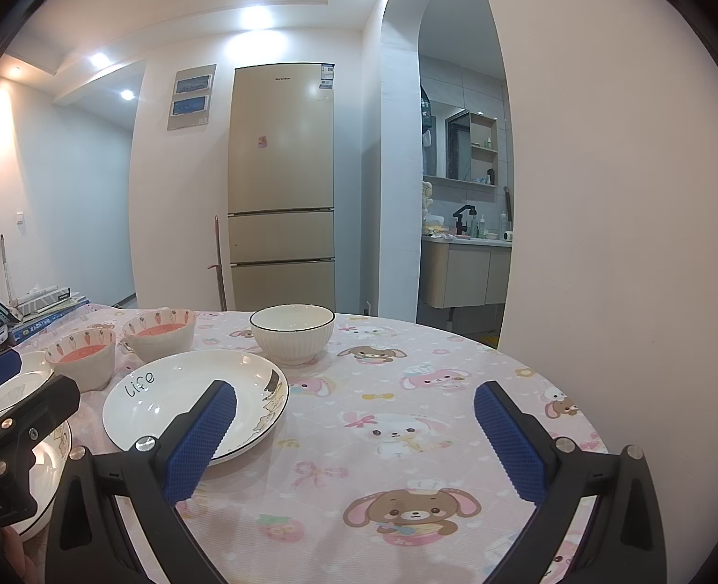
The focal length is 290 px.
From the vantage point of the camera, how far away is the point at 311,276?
1398 millimetres

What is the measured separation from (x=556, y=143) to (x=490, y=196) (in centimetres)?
185.4

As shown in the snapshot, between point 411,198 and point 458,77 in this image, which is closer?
point 411,198

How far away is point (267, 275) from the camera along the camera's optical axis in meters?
1.354

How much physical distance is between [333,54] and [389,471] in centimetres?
229.3

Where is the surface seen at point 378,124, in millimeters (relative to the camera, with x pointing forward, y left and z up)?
(1396, -112, 927)

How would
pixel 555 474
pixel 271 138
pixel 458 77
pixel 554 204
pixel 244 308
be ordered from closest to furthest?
pixel 555 474
pixel 554 204
pixel 271 138
pixel 244 308
pixel 458 77

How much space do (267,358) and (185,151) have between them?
183.7cm

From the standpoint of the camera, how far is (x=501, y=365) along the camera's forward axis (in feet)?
1.205

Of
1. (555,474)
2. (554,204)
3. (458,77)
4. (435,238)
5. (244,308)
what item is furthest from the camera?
(458,77)

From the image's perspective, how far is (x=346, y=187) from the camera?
182.2cm

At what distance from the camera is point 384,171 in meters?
1.419

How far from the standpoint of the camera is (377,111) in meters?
1.385

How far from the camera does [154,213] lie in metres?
1.549

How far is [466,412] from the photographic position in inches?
10.63

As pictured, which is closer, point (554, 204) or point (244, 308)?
point (554, 204)

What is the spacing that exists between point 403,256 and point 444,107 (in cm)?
131.1

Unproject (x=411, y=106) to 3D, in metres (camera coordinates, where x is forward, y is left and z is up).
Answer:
(1.344, -0.292, 1.038)

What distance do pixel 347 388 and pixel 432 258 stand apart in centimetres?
142.7

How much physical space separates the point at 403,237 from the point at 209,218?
1226 millimetres

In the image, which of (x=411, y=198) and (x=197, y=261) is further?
(x=197, y=261)

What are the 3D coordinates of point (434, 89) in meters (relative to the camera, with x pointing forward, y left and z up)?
(1.760, -0.584, 1.561)

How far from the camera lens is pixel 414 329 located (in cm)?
51.1
